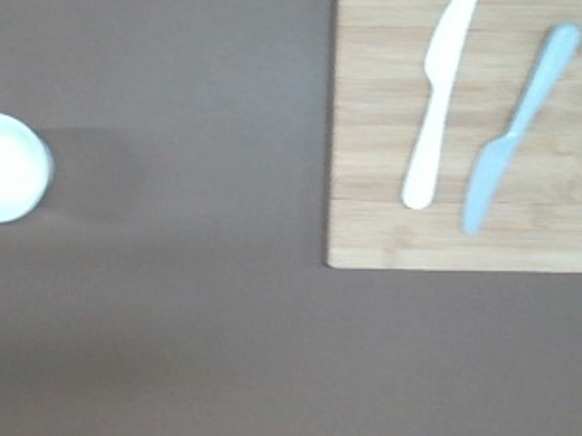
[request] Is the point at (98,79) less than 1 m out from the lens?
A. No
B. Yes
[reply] B.
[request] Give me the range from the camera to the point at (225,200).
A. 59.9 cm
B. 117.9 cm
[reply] A.
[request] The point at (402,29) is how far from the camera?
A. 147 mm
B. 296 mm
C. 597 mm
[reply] C.
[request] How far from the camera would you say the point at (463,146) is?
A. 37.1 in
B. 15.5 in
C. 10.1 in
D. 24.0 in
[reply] D.
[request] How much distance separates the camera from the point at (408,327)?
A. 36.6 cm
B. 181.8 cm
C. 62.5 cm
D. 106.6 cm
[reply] C.
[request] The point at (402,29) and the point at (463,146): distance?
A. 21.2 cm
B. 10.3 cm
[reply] B.
